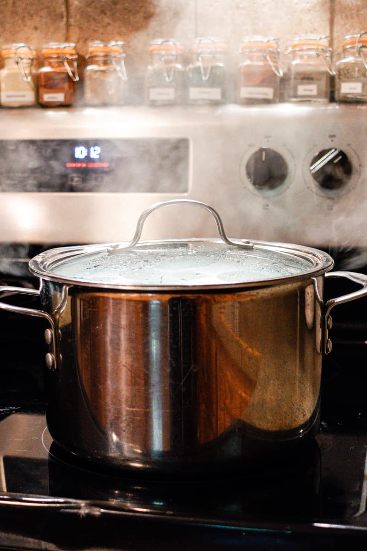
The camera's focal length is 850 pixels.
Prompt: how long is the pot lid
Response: 273 millimetres.

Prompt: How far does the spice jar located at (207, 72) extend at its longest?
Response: 80 millimetres.

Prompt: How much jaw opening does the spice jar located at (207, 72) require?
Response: 49 millimetres.

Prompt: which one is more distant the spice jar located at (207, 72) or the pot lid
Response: The spice jar.

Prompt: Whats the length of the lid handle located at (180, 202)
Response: 136 millimetres.

